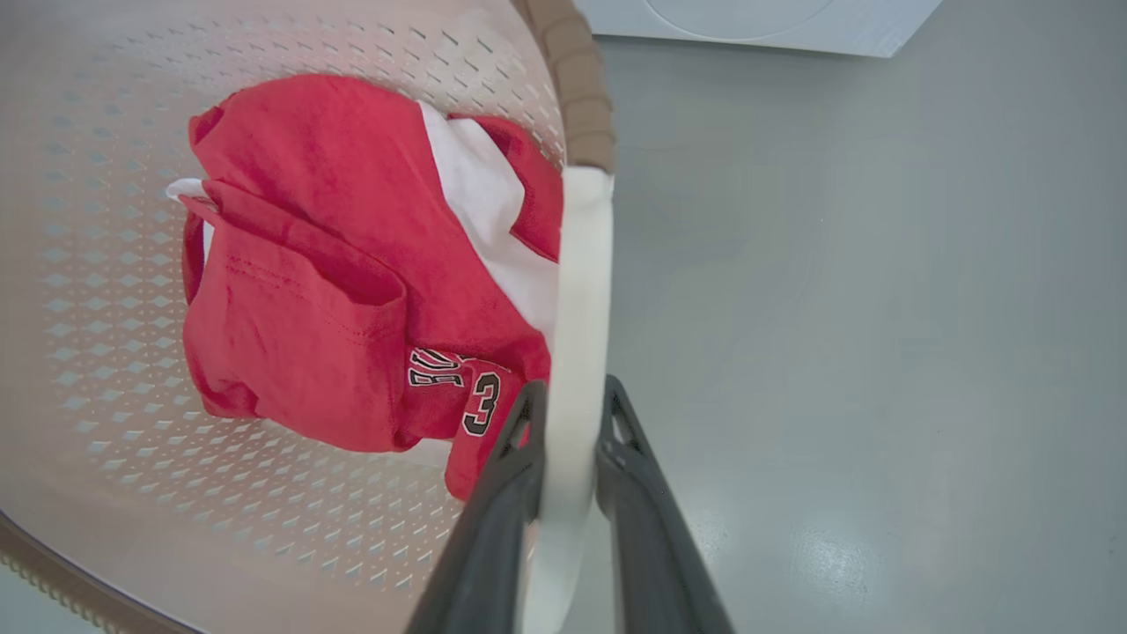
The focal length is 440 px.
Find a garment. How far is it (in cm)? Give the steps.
Location: (377, 210)
Edges: (316, 438), (410, 100)
Size in pixels = sqrt((410 - 316)^2 + (438 - 100)^2) = 351 px
Actual size: about 14.0 cm
Distance from the camera = focal length * actual size / size in pixels = 440 * 14.0 / 351 = 17.5 cm
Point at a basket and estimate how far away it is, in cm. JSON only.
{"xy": [194, 520], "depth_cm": 19.3}
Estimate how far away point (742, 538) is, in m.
0.31
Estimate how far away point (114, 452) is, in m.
0.20
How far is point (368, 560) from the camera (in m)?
0.19
